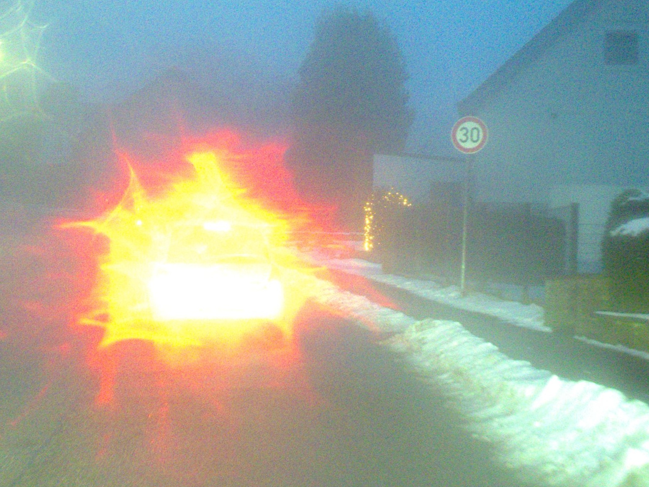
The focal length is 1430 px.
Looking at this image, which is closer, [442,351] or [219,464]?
[219,464]

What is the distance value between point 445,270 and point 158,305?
11.1 m

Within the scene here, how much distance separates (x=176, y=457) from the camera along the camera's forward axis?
8.92 m

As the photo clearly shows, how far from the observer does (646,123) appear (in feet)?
127

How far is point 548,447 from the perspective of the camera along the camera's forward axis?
28.7 ft

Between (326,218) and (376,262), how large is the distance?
18238 millimetres

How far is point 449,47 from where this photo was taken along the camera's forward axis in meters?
22.6

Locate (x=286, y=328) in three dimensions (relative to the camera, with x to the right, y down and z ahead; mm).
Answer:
(-427, 952, 16174)

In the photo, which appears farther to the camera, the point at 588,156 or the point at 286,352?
the point at 588,156

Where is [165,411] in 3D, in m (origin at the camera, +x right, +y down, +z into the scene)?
(-1.23, 1.29, 11.06)

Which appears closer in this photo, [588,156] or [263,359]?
[263,359]

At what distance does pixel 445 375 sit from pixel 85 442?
4581 mm

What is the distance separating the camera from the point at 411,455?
358 inches

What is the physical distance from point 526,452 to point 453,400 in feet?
8.57

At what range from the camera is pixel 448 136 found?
22.8 metres

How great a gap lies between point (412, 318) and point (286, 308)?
302 cm

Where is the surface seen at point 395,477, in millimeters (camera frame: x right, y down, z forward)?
(413, 1352, 8353)

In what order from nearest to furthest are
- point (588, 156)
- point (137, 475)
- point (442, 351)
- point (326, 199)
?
point (137, 475)
point (442, 351)
point (588, 156)
point (326, 199)

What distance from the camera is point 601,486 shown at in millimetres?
7598

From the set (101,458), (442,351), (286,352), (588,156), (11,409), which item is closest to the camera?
(101,458)

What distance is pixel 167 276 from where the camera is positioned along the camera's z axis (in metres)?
15.9

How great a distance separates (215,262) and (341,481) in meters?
7.92

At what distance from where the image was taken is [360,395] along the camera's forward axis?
12128 mm
